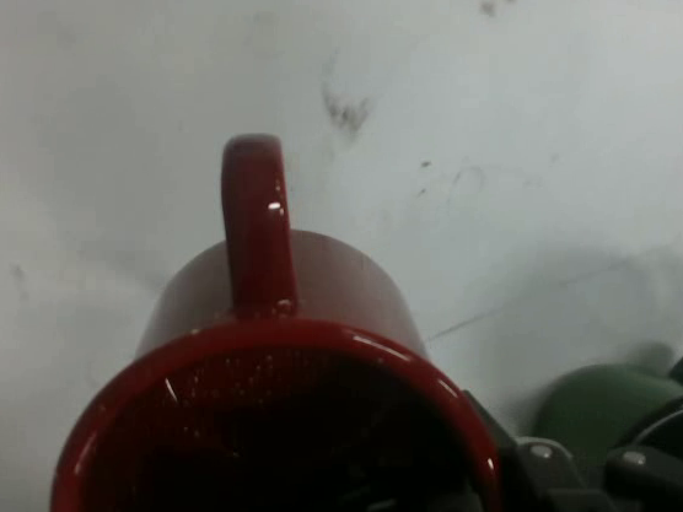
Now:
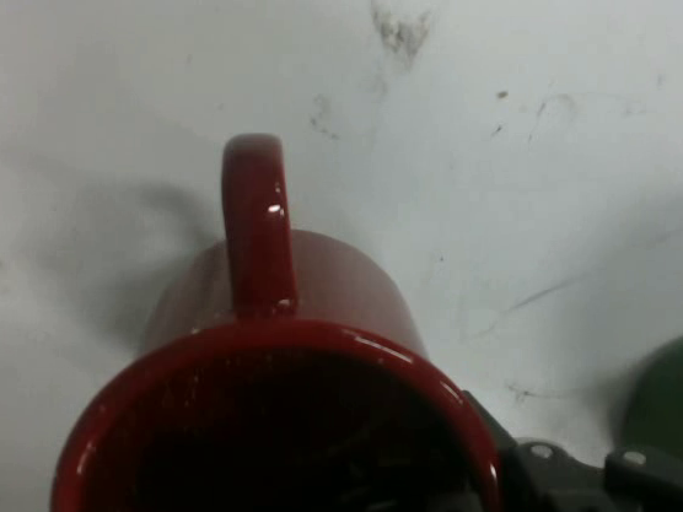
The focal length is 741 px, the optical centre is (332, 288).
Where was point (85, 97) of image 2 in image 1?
[99, 151]
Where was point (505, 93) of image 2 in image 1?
[428, 163]
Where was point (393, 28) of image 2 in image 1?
[340, 109]
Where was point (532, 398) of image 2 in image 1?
hidden
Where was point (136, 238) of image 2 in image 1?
[131, 263]
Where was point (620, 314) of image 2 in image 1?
[526, 347]
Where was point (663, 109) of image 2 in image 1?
[556, 181]
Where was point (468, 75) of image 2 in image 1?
[399, 148]
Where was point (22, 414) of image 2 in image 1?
[29, 402]
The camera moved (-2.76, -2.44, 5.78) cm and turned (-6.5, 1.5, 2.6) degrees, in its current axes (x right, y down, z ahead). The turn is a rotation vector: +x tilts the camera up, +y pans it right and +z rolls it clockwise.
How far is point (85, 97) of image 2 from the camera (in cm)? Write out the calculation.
In image 1: (99, 151)
Lens distortion: small
Corrected for the turn = (99, 151) rotated by (6.5, -1.5, -2.6) degrees = (63, 72)
Parallax in y = 72 - 97 = -25 px
Pixels from centre = 72 - 288 = -216 px
Depth = (focal length * move down - pixels from centre * move ahead) / parallax = (741 * (-2.44) - (-216) * 5.78) / (-25) = (-1808.04 - (-1248.48)) / (-25) = -559.56 / (-25) = 22.4 cm
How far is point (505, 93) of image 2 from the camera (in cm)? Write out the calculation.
In image 1: (428, 163)
Lens distortion: small
Corrected for the turn = (428, 163) rotated by (6.5, -1.5, -2.6) degrees = (403, 71)
Parallax in x = 403 - 505 = -102 px
Pixels from centre = 403 - 332 = 71 px
Depth = (focal length * move right - pixels from centre * move ahead) / parallax = (741 * (-2.76) - 71 * 5.78) / (-102) = (-2045.16 - 410.38) / (-102) = -2455.54 / (-102) = 24.1 cm
